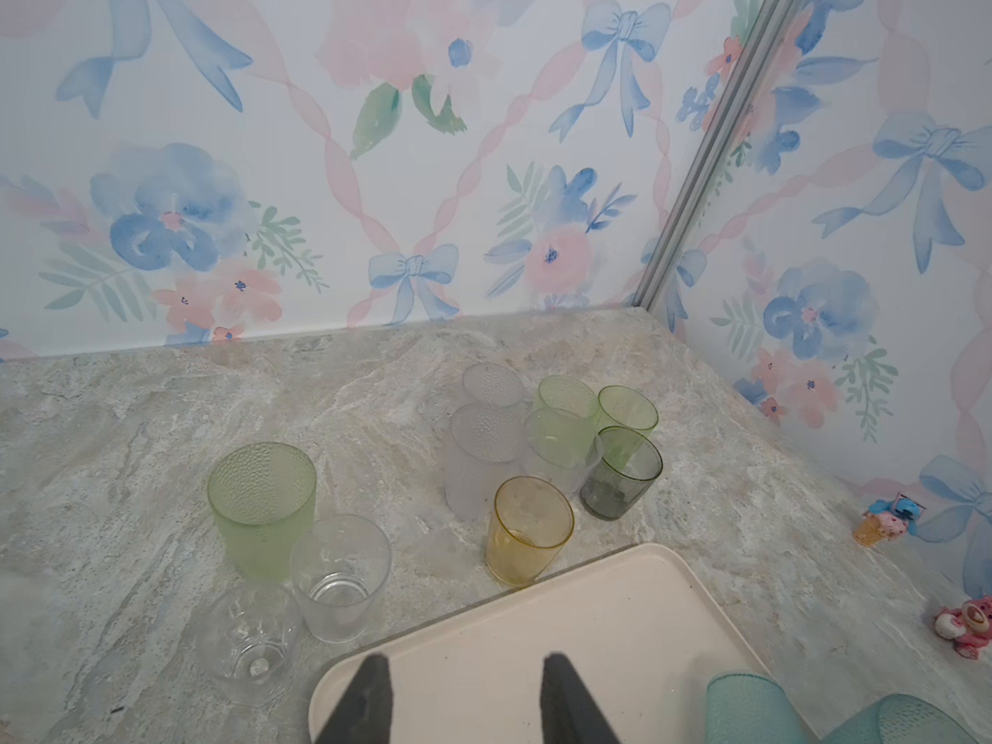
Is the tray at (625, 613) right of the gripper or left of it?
right
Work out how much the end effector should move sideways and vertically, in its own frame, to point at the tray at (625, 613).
right 0.151 m, down 0.282 m
